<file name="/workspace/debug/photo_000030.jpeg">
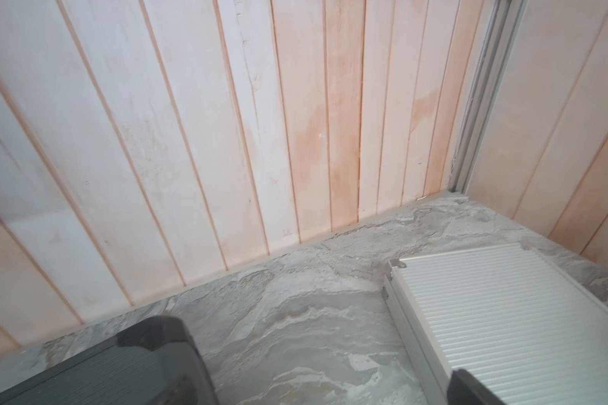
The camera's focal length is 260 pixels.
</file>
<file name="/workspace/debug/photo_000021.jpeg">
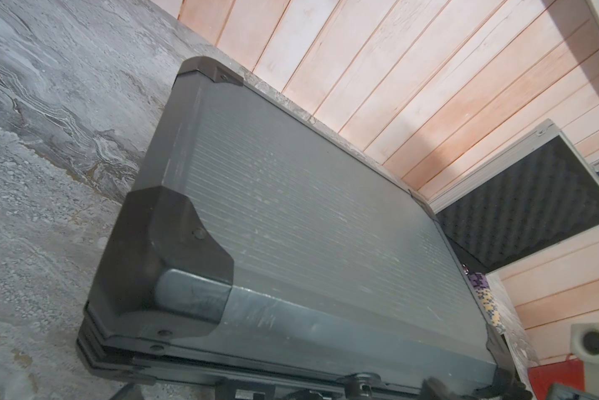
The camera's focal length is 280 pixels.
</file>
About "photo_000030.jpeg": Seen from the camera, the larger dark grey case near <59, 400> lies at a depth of eighteen centimetres.
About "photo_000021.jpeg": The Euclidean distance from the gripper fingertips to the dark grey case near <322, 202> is fifteen centimetres.
